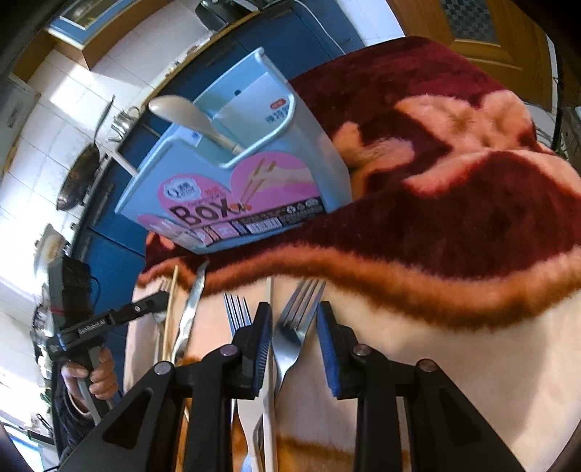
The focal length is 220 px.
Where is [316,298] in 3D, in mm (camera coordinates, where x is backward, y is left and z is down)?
(-125, -14, 27)

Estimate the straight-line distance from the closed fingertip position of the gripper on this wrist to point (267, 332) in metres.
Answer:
0.029

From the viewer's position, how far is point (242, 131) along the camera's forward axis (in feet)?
0.494

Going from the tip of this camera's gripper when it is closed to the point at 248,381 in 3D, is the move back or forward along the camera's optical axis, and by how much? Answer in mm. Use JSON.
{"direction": "back", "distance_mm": 61}

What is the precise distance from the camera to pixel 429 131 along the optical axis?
127mm

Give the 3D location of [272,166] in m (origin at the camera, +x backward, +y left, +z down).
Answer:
(-0.116, 0.010, -0.047)

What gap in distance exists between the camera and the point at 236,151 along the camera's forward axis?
0.462 feet

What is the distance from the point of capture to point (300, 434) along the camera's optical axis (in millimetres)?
95

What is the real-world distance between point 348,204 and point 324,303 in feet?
0.221

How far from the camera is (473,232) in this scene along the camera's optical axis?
85mm

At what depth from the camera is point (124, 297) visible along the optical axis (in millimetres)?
661

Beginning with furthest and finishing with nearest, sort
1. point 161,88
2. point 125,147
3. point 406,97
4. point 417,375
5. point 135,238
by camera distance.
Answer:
point 135,238
point 125,147
point 161,88
point 406,97
point 417,375

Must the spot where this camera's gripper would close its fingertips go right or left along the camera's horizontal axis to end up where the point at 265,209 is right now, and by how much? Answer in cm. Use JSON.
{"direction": "left", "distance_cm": 1.8}

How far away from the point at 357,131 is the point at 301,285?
0.136 metres

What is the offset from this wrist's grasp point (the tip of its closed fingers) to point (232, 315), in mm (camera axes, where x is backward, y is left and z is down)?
(-25, 44, 10)

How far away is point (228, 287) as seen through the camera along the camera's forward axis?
6.96 inches

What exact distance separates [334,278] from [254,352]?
0.064 m

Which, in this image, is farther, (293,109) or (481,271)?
(293,109)

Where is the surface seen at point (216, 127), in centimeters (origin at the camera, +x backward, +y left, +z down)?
(-14.2, 5.6, -9.3)

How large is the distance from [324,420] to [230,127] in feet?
0.669

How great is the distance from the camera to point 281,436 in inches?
3.93

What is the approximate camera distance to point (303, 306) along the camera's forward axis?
0.126m

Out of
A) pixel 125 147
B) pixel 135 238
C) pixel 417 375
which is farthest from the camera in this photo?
pixel 135 238

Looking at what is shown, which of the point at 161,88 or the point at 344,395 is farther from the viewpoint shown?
the point at 161,88

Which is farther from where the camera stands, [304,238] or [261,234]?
[261,234]

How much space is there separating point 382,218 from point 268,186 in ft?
0.229

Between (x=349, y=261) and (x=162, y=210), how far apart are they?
14.1 cm
